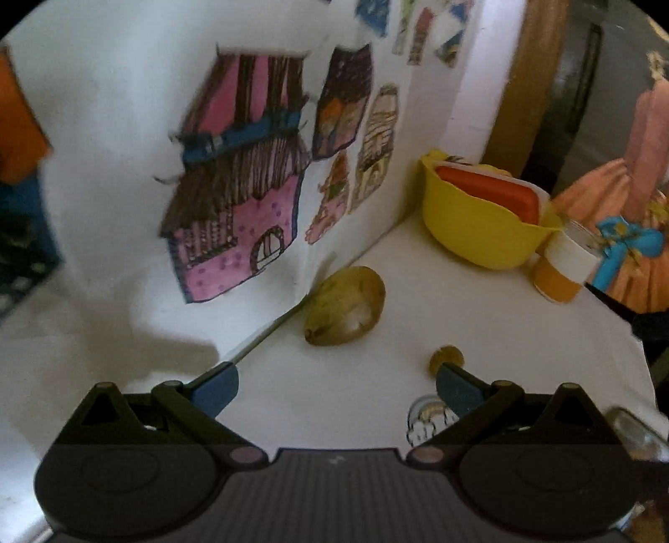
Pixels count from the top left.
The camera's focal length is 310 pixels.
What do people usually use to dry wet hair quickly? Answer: A hair dryer
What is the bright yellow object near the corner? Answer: A bowl-like container
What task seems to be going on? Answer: A gripper seems to be reaching toward small objects on a white surface, perhaps to pick one up.
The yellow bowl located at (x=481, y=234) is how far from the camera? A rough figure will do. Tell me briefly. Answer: Approximately 32 centimeters.
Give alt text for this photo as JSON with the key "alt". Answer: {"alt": "A black gripper over a white surface with a greenish-brown fruit-like object, a yellow container and a wall decorated with colourful house pictures."}
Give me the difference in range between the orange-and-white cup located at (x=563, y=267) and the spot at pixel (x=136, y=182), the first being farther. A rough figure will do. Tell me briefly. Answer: 25 centimeters.
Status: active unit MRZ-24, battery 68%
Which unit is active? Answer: The active unit is MRZ-24.
